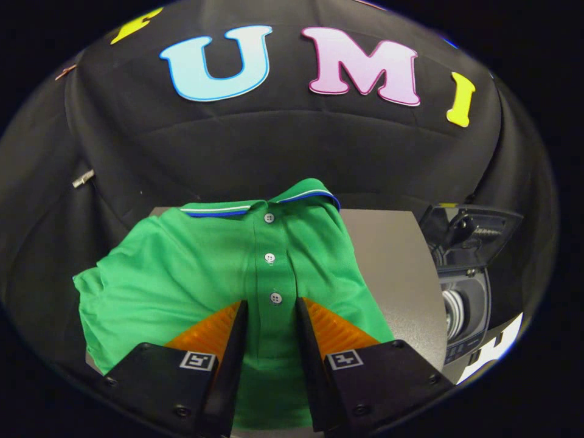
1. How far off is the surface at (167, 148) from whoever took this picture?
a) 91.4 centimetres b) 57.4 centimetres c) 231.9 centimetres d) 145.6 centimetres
b
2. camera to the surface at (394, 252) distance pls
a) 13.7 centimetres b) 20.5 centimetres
b
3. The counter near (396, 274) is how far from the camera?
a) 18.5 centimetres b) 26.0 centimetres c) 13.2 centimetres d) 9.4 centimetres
a
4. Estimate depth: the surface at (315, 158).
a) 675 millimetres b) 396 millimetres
a
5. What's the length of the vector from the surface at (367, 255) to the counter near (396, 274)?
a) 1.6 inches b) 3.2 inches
a
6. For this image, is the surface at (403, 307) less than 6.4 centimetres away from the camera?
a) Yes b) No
b
